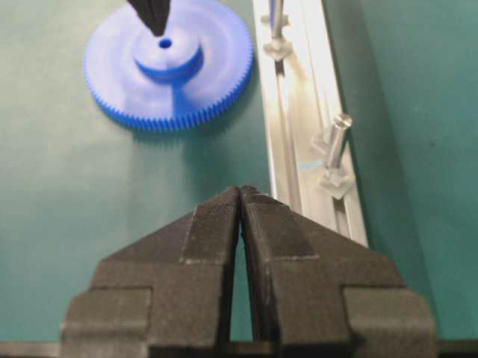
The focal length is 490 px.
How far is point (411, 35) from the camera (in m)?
0.43
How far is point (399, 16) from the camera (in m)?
0.45
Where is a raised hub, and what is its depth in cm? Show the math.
Location: (168, 52)
Edges: (84, 65), (250, 65)
Span in the image = 250 - 84 = 166 px
Actual span ≈ 14.6 cm
Depth = focal length * actual span / span in the image = 490 * 14.6 / 166 = 43.1 cm
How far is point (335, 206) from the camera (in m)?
0.35
